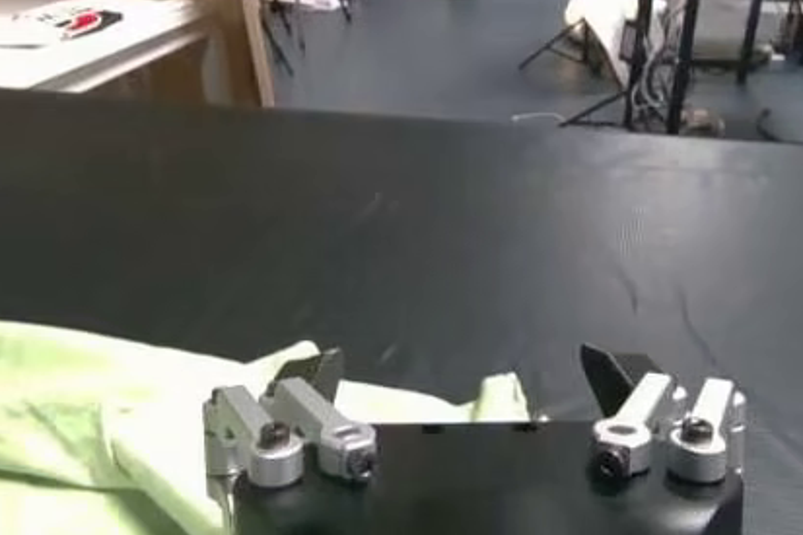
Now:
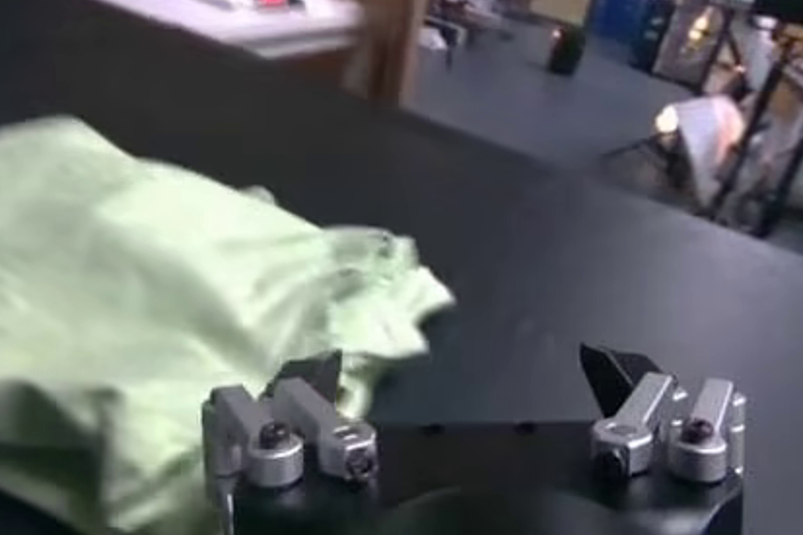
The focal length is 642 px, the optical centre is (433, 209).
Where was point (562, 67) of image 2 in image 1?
out of view
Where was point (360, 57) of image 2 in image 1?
[212, 49]
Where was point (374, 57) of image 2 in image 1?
[227, 45]
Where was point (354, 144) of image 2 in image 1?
[153, 161]
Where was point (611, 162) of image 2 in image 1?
[530, 70]
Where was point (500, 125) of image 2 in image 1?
[413, 66]
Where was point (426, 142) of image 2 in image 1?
[235, 134]
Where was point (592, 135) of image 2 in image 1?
[505, 48]
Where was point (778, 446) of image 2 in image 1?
[570, 353]
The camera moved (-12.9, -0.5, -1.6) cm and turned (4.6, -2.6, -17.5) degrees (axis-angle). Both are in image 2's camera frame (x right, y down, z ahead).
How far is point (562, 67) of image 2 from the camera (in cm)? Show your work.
Same point in image 1: out of view, so can't triangulate
Depth by eye ≈ 517.3 cm
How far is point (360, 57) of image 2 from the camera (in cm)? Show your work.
Same point in image 1: (212, 49)
Lens distortion: small
Without the rotation = (212, 49) rotated by (-4.6, 2.6, 17.5) degrees = (296, 51)
Disparity in x = 296 − 360 = -64 px
Pixels from centre = 296 − 433 = -137 px
Depth = (focal length × move right − pixels from centre × move ahead) / disparity = (642 × (-12.9) − (-137) × (-1.6)) / (-64) = (-8281.8 − 219.2) / (-64) = -8501 / (-64) = 132.8 cm
